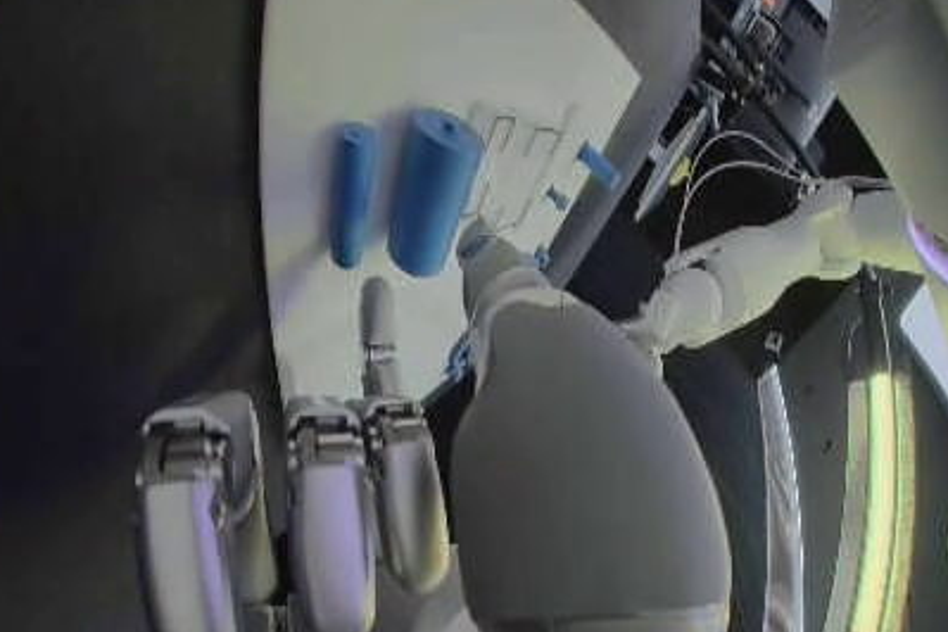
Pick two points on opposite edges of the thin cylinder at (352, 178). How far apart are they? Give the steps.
Physical span ~ 4.9 cm
Endpoints: (346, 269), (357, 125)
Apparent span = sqrt((357 - 346)**2 + (269 - 125)**2) = 144 px
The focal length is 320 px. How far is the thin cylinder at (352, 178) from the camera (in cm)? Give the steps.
Distance = focal length * physical span / apparent span = 320 * 4.9 / 144 = 10.9 cm
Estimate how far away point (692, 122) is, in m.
1.062
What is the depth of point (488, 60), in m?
0.128
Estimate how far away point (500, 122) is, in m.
0.145
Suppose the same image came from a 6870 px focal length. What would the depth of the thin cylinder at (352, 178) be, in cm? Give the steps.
Distance = focal length * physical span / apparent span = 6870 * 4.9 / 144 = 233.8 cm
